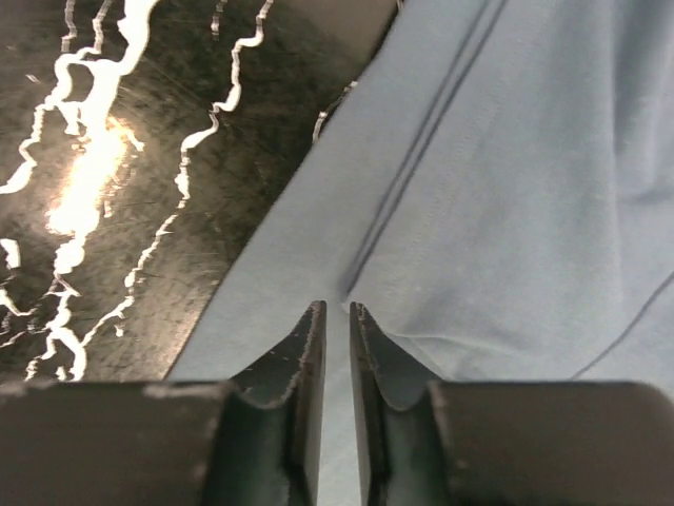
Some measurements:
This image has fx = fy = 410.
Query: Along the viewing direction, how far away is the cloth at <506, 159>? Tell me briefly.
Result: Measured from the camera, the cloth at <506, 159> is 173 mm away.
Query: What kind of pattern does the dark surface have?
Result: Pale, jagged marble-like veins
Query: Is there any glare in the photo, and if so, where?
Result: Yes, on the dark surface at upper left
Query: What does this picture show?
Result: A dark two-fingered gripper is positioned over a grey-blue piece of fabric lying on a shiny dark surface.
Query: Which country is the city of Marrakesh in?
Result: Marrakesh is in Morocco.
